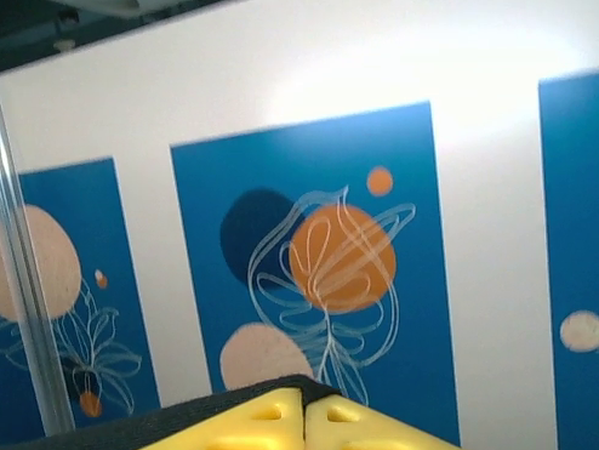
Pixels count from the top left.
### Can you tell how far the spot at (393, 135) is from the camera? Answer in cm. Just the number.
63.5

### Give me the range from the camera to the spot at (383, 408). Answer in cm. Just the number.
70.2

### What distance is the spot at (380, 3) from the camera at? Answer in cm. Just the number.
61.6

